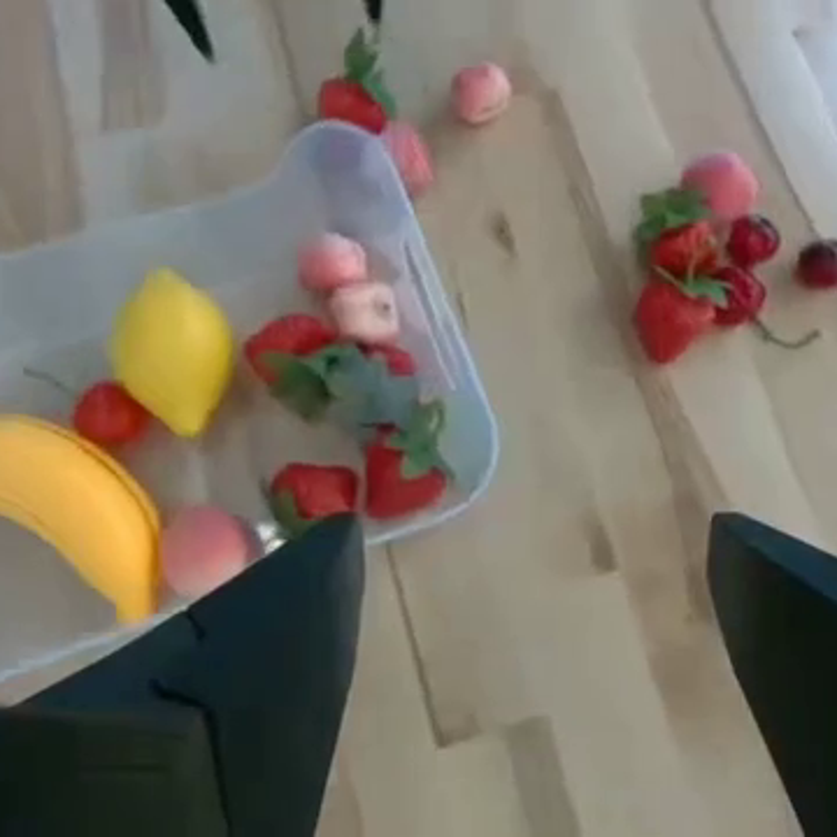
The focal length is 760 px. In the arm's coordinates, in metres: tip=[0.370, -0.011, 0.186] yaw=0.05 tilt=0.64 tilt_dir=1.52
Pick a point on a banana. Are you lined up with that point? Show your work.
Banana: at (45, 498)
Spot straight below the gripper: (474, 599)
Error right in the image ≈ -0.149 m
Error up in the image ≈ 0.029 m
Image right, in the arm's axes = (cos(yaw), sin(yaw)) = (cos(0.05), sin(0.05)) = (0.999, 0.050)
Image up, in the arm's axes = (-sin(yaw), cos(yaw)) = (-0.050, 0.999)
Move = error right × image right + error up × image up = -0.149 × (0.999, 0.050) + 0.029 × (-0.050, 0.999) = (-0.150, 0.022) m
Target = tip + move = (0.370, -0.011) + (-0.150, 0.022) = (0.220, 0.011) m
Distance to move = √((-0.150)² + 0.022²) = 0.152 m
Lined up (within 0.02 m)? 0.152 ≥ 0.02, so no
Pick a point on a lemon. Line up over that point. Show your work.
Lemon: at (173, 347)
Spot straight below the gripper: (474, 599)
Error right in the image ≈ -0.110 m
Error up in the image ≈ 0.084 m
Image right, in the arm's axes = (cos(yaw), sin(yaw)) = (cos(0.05), sin(0.05)) = (0.999, 0.050)
Image up, in the arm's axes = (-sin(yaw), cos(yaw)) = (-0.050, 0.999)
Move = error right × image right + error up × image up = -0.110 × (0.999, 0.050) + 0.084 × (-0.050, 0.999) = (-0.114, 0.078) m
Target = tip + move = (0.370, -0.011) + (-0.114, 0.078) = (0.256, 0.067) m
Distance to move = √((-0.114)² + 0.078²) = 0.138 m
Lined up already (within 0.02 m)? 0.138 ≥ 0.02, so no
